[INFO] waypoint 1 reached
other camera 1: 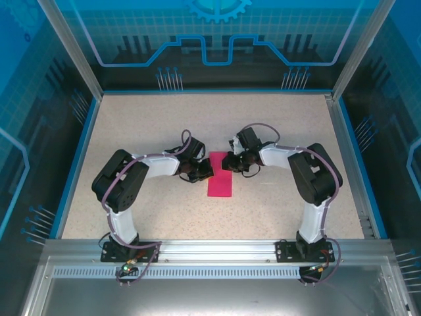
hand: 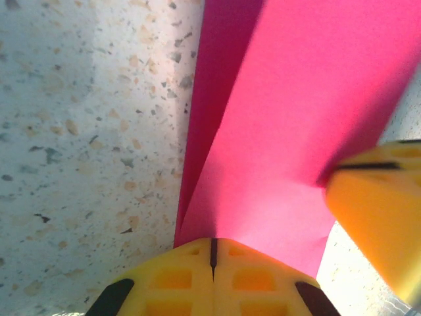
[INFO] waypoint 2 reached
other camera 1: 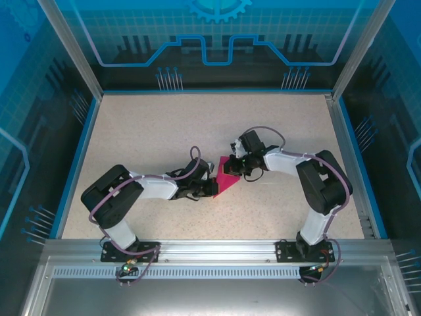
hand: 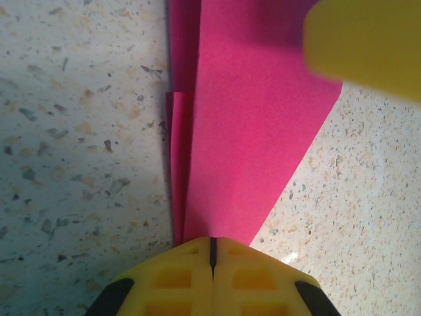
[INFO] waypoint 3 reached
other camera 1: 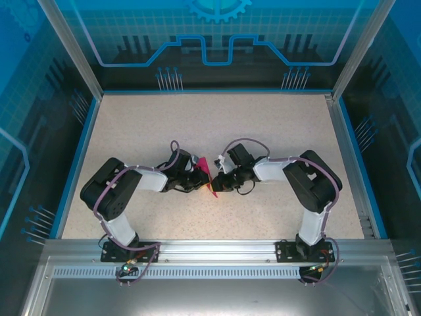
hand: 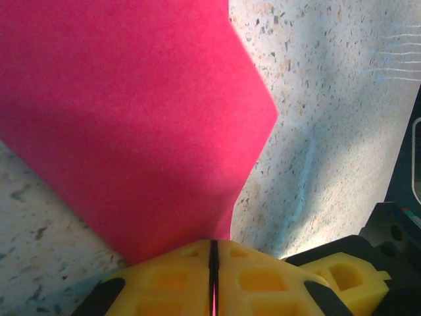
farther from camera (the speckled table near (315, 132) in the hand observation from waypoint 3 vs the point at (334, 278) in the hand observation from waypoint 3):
The speckled table near (315, 132) in the hand observation from waypoint 3.
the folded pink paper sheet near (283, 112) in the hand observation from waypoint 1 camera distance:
8.5 centimetres.
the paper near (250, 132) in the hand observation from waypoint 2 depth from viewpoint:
10.1 centimetres.
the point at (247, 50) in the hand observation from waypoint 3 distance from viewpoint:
8.5 centimetres.
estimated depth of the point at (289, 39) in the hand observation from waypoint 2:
10.8 centimetres.
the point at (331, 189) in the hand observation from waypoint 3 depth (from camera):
20.6 centimetres.
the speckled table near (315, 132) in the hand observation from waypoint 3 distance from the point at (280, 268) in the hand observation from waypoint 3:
10.1 centimetres.
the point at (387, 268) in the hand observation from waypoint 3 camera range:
10.2 centimetres.
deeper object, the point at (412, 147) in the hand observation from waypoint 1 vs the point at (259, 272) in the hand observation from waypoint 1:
The point at (412, 147) in the hand observation from waypoint 1.
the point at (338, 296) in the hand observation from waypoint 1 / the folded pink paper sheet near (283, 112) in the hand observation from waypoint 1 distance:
17.9 centimetres.
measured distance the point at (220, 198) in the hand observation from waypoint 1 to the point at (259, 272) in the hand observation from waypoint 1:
2.6 centimetres.
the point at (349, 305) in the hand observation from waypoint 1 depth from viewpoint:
21.9 centimetres.
